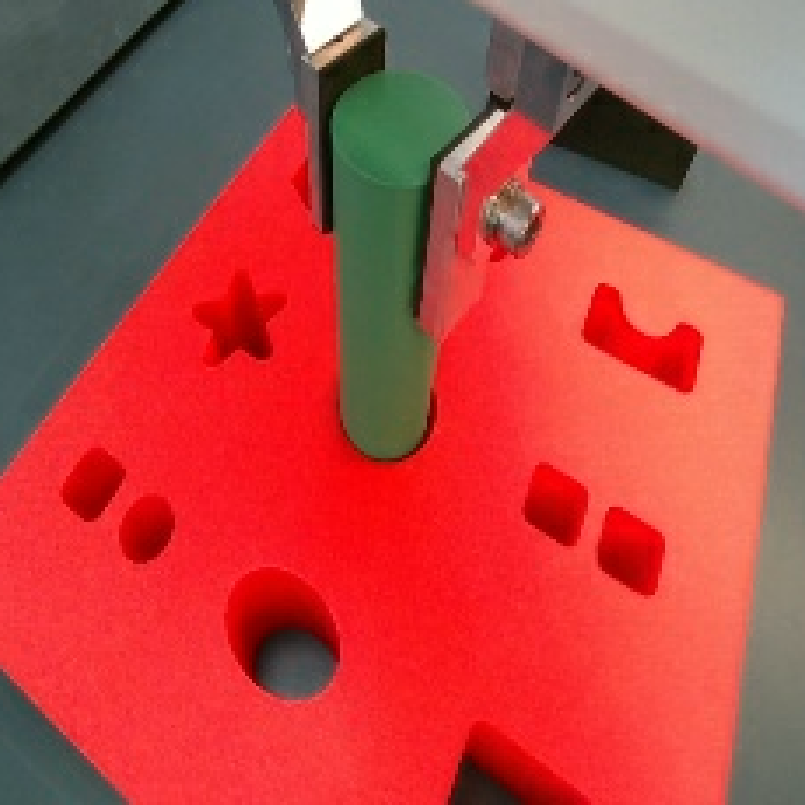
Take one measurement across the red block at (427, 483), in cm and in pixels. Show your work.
Real size ≈ 24.5 cm
Endpoints: (36, 437), (756, 523)
Size in the image = √((756 − 36)² + (523 − 437)²) = 725 px
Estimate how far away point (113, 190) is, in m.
0.322
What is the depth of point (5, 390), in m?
0.263
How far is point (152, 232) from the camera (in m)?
0.307
